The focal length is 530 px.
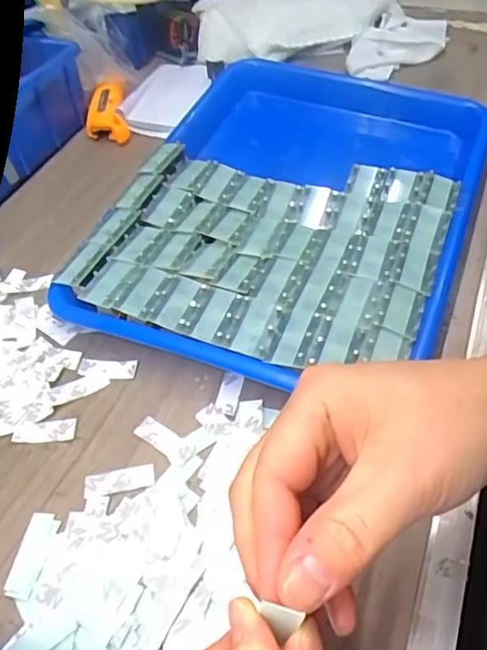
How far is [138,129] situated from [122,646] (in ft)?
1.41

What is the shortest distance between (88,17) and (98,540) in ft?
1.60

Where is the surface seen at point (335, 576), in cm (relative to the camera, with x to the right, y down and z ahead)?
(2.8, 7.6, 16.2)

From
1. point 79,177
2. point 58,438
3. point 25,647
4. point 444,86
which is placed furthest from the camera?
point 444,86

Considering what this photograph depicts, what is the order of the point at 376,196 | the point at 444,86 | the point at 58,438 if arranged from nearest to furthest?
the point at 58,438 < the point at 376,196 < the point at 444,86

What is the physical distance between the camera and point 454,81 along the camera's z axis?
1.758ft

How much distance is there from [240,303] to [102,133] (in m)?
0.29

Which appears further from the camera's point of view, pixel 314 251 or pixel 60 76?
pixel 60 76

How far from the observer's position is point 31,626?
0.26 m

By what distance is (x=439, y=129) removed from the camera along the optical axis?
18.23 inches

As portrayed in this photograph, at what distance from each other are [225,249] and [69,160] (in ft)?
0.76

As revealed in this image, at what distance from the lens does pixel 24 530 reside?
28.5 centimetres

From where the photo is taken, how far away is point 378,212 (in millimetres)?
365

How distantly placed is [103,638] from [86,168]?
1.268ft

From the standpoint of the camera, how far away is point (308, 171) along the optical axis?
1.547 ft

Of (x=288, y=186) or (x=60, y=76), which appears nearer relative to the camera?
(x=288, y=186)

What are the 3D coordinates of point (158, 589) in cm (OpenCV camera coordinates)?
(-4.0, 12.5, 25.5)

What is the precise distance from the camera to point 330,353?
0.974 ft

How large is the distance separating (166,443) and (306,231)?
0.561 feet

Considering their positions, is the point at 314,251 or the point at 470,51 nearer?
the point at 314,251

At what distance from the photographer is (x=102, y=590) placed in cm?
25.5

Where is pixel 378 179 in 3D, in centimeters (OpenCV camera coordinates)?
(9.9, -10.7, 38.5)

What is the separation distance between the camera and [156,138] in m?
0.50
